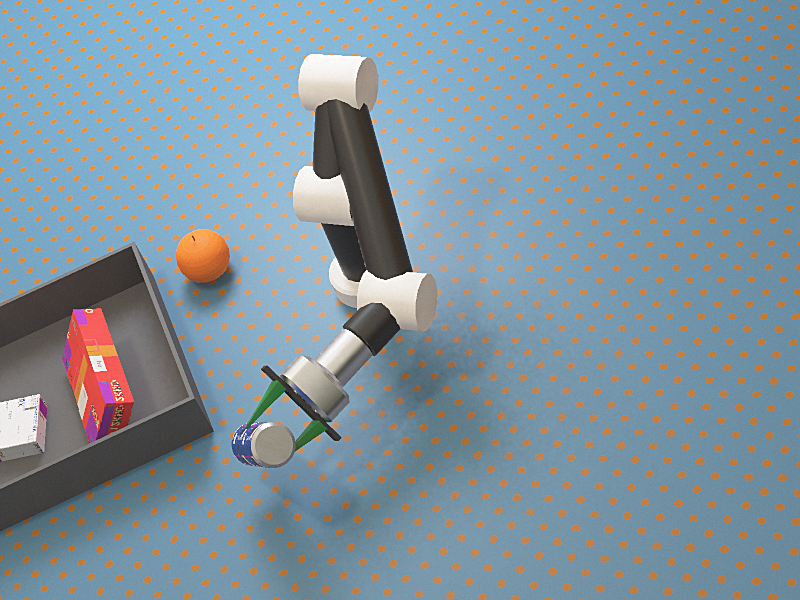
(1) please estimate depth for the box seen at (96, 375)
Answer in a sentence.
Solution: The box seen at (96, 375) appears at a camera distance of 2.34 m.
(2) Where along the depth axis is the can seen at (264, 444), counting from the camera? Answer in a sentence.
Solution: The distance from the camera to the can seen at (264, 444) comes out to 2.14 m.
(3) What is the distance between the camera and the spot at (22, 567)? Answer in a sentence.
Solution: The scene depth at the spot at (22, 567) is 2.31 m.
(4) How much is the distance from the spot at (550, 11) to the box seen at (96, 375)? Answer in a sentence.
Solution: The spot at (550, 11) and the box seen at (96, 375) sit about 0.87 m from each other.
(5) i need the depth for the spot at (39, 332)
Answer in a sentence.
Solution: The picture puts the spot at (39, 332) at a depth of 2.55 m.
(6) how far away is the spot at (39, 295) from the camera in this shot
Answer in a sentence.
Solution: The distance from the camera to the spot at (39, 295) comes out to 2.50 m.
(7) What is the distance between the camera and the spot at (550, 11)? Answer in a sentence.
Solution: The range from the camera to the spot at (550, 11) is 2.69 m.
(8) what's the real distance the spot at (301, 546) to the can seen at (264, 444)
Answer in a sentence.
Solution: The actual distance between the spot at (301, 546) and the can seen at (264, 444) is close to 0.16 m.
